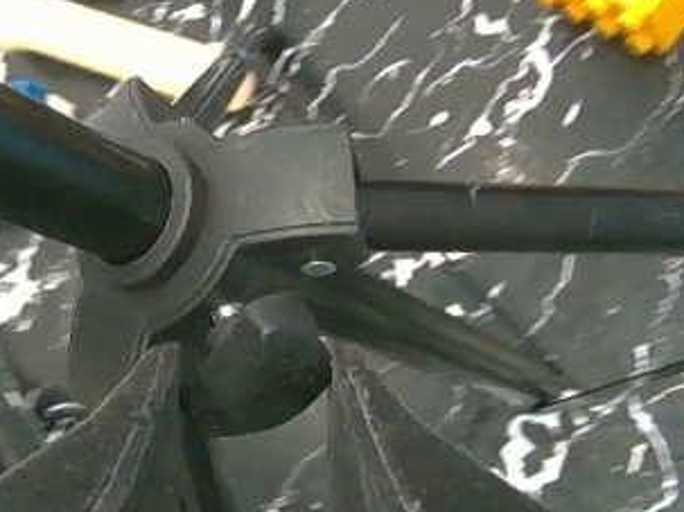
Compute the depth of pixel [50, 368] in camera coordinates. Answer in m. 0.479
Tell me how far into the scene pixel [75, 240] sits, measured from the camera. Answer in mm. 136
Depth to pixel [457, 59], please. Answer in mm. 410
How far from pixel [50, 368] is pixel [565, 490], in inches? 11.2
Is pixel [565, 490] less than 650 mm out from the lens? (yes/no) Yes
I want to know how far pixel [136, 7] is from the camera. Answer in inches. 20.9
